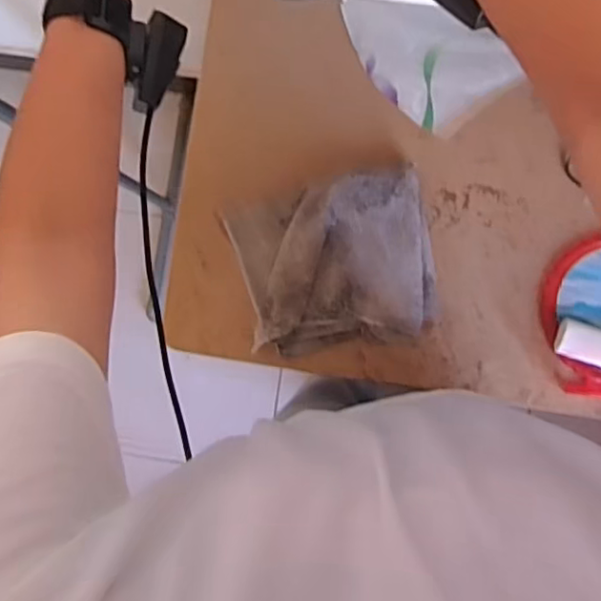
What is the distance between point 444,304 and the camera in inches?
28.86

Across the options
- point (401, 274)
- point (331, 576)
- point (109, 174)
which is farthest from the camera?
point (401, 274)

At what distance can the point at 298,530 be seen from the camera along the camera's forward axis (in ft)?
0.906

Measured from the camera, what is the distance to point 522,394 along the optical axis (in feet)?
2.376

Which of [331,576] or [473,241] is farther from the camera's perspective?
[473,241]

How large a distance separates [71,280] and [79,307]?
1.7cm

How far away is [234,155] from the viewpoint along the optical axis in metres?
0.720

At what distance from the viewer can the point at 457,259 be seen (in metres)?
0.730

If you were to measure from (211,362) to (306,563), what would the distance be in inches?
19.66

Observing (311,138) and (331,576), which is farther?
(311,138)

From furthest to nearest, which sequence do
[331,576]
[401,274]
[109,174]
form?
[401,274], [109,174], [331,576]

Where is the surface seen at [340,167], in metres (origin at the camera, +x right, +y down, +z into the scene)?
(0.046, -0.154, 0.714)

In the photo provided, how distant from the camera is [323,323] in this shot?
28.21 inches

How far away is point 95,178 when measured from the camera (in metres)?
0.399

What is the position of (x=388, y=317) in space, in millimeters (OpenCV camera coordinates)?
(101, 19, 699)

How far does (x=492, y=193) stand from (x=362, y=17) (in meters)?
0.263

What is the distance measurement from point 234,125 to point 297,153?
0.079 metres

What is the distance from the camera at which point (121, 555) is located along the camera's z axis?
0.811 ft

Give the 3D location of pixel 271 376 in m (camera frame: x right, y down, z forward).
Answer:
(-0.035, 0.093, 0.750)

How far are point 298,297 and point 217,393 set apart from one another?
0.155 m

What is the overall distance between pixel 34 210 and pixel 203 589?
0.242 meters

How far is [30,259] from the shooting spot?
355 millimetres
